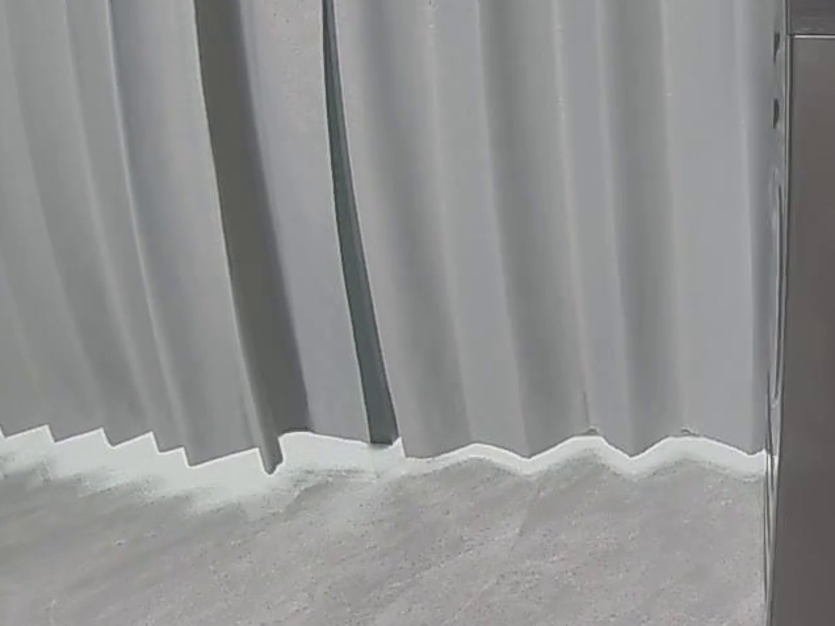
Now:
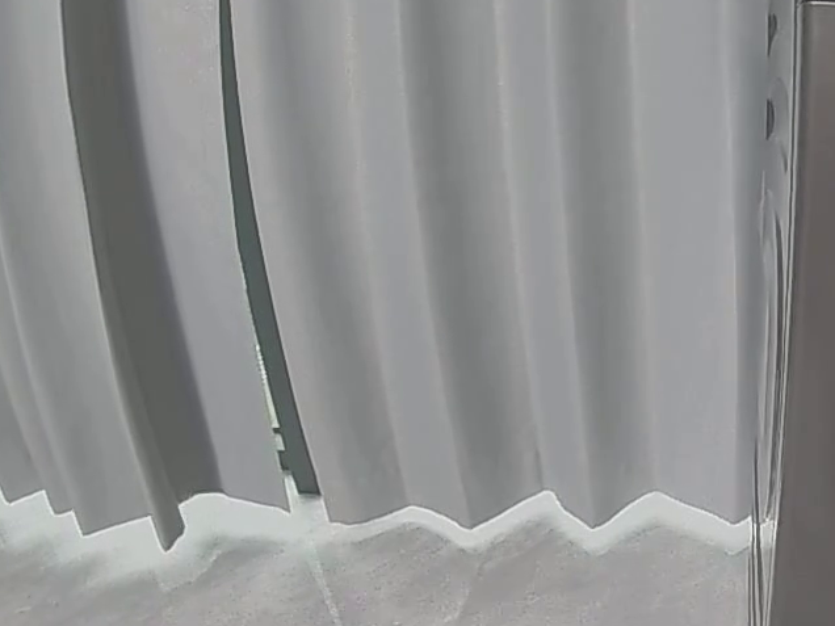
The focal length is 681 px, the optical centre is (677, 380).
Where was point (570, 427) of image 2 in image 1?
[614, 370]
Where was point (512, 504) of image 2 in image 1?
[564, 439]
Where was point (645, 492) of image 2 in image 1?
[676, 431]
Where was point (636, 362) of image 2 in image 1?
[670, 319]
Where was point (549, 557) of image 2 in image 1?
[594, 485]
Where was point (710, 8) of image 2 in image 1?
[730, 26]
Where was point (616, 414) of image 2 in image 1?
[653, 363]
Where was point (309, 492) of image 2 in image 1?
[388, 432]
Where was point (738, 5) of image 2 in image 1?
[752, 24]
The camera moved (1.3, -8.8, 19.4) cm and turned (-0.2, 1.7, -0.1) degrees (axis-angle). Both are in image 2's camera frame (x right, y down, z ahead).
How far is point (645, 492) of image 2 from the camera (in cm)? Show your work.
Match in image 1: (676, 431)
Lens distortion: small
Without the rotation = (676, 431) rotated by (0.2, -1.7, 0.1) degrees = (656, 429)
Shift in y = 429 - 492 = -63 px
Pixels from centre = 429 - 380 = 49 px
Depth = (focal length * move down - pixels from centre * move ahead) / shift = (681 * (-8.8) - 49 * 19.4) / (-63) = (-5992.8 - 950.6) / (-63) = -6943.4 / (-63) = 110.2 cm
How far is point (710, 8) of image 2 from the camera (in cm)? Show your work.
Match in image 1: (730, 26)
Lens distortion: too large to triangulate
Estimated depth ~ 78.4 cm
